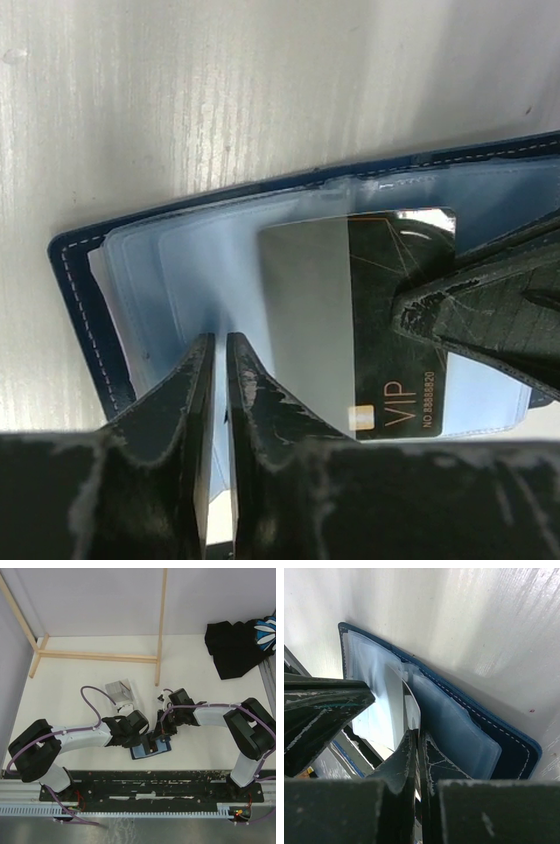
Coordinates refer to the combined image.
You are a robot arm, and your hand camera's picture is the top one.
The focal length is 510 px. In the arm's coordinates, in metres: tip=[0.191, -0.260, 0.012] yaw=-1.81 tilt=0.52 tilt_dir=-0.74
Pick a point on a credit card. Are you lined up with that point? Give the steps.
Credit card: at (392, 308)
Where the gripper would land: (212, 332)
Gap right in the picture ≈ 0.050 m
Gap up in the picture ≈ 0.011 m
Picture right, in the arm's axes = (cos(yaw), sin(yaw)) = (cos(-1.81), sin(-1.81)) = (-0.237, -0.972)
Picture up, in the arm's axes = (-sin(yaw), cos(yaw)) = (0.972, -0.237)
Move = gap right × picture right + gap up × picture up = 0.050 × (-0.237, -0.972) + 0.011 × (0.972, -0.237) = (-0.001, -0.051) m
New position = tip + move = (0.191, -0.260) + (-0.001, -0.051) = (0.190, -0.311) m
Distance to move = √((-0.001)² + (-0.051)²) = 0.051 m
Lined up (within 0.02 m)? 0.051 ≥ 0.02, so no
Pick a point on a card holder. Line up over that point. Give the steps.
Card holder: at (172, 269)
Where the gripper would land: (212, 332)
Gap right in the picture ≈ -0.012 m
Gap up in the picture ≈ 0.026 m
Picture right, in the arm's axes = (cos(yaw), sin(yaw)) = (cos(-1.81), sin(-1.81)) = (-0.237, -0.972)
Picture up, in the arm's axes = (-sin(yaw), cos(yaw)) = (0.972, -0.237)
Move = gap right × picture right + gap up × picture up = -0.012 × (-0.237, -0.972) + 0.026 × (0.972, -0.237) = (0.028, 0.006) m
New position = tip + move = (0.191, -0.260) + (0.028, 0.006) = (0.219, -0.254) m
Distance to move = √(0.028² + 0.006²) = 0.029 m
Lined up before the move (within 0.02 m)? 0.029 ≥ 0.02, so no
